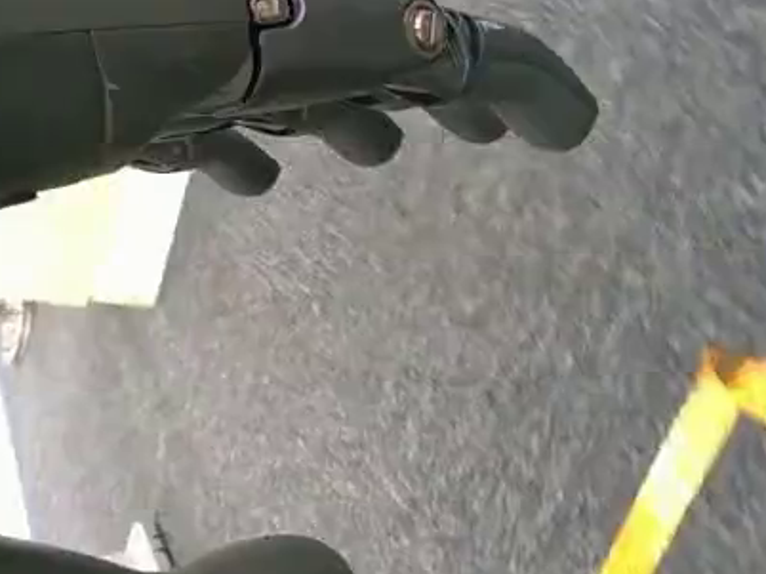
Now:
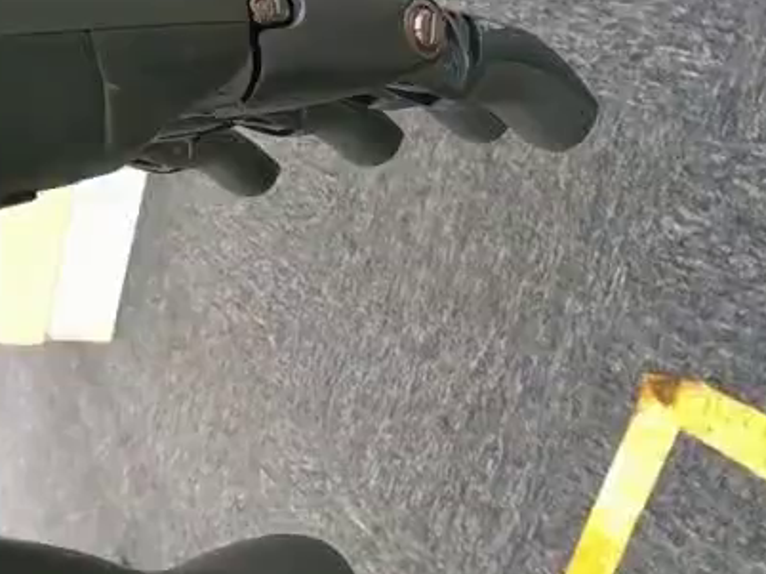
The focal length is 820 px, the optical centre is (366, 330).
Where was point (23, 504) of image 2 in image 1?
[61, 465]
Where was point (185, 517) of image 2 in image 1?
[219, 484]
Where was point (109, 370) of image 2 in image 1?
[151, 335]
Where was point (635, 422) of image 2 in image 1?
[692, 401]
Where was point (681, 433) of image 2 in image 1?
[741, 414]
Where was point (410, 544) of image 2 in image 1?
[447, 519]
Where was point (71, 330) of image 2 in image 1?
[114, 295]
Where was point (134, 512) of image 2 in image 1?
[169, 476]
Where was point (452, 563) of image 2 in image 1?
[490, 540]
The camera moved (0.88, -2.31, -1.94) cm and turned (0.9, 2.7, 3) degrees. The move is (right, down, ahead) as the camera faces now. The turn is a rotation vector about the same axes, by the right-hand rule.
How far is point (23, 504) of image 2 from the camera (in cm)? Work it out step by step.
Match in image 1: (61, 465)
Lens distortion: small
Without the rotation = (61, 465) rotated by (-0.9, -2.7, -3) degrees = (23, 498)
Parallax in y = 498 - 504 = -6 px, too small to triangulate
Depth ≈ 219.9 cm
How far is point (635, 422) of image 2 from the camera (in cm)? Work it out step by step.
Match in image 1: (692, 401)
Lens distortion: small
Without the rotation = (692, 401) rotated by (-0.9, -2.7, -3) degrees = (652, 397)
Parallax in y = 397 - 422 = -25 px
Pixels from centre = 397 - 330 = 67 px
Depth = (focal length · move down - pixels from centre · move ahead) / parallax = (820 · (-2.31) - 67 · (-1.94)) / (-25) = (-1894.2 - (-129.98)) / (-25) = -1764.22 / (-25) = 70.6 cm
